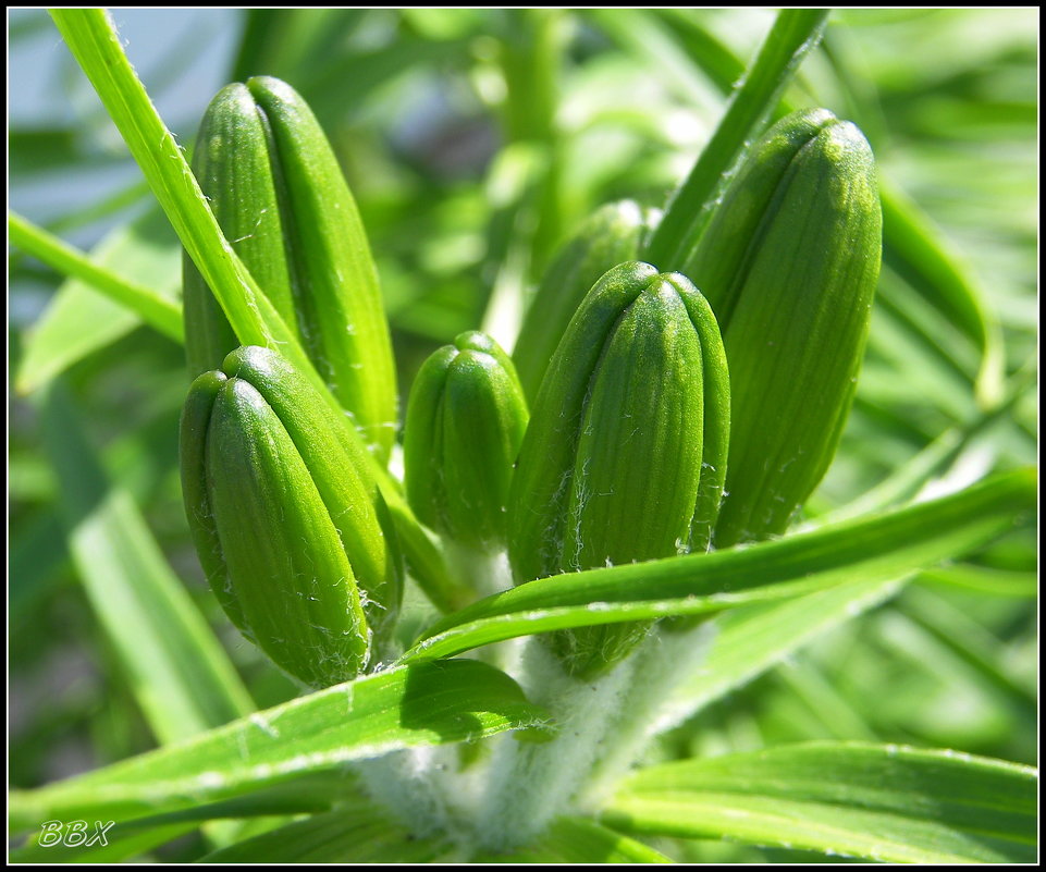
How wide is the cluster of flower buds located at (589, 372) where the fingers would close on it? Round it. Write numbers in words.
five centimetres

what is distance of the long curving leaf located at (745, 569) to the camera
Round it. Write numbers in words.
eleven centimetres

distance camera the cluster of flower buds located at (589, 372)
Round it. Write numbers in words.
twelve centimetres

